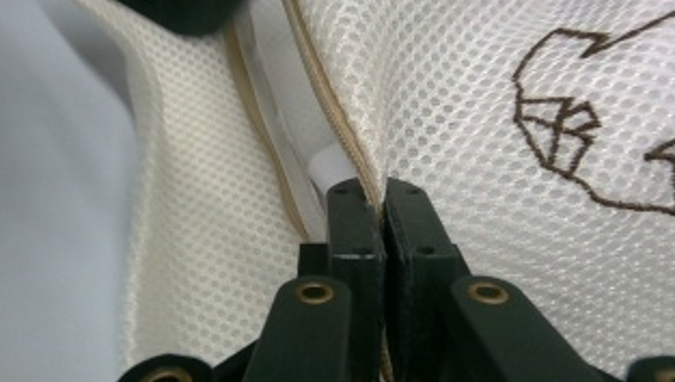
Query: What's the distance from my viewpoint to the brown emblem at (643, 115), in cm?
Result: Roughly 10.9 cm.
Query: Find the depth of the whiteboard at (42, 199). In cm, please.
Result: I don't see the whiteboard anywhere in the frame.
